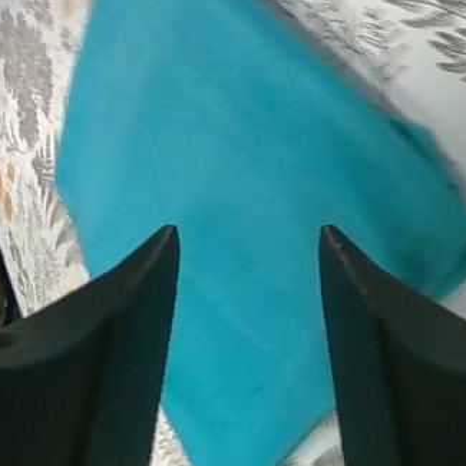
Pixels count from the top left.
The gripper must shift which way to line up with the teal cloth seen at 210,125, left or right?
Confirmed: left.
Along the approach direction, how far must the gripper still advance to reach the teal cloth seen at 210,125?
2.9 inches more.
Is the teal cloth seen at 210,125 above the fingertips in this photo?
Yes.
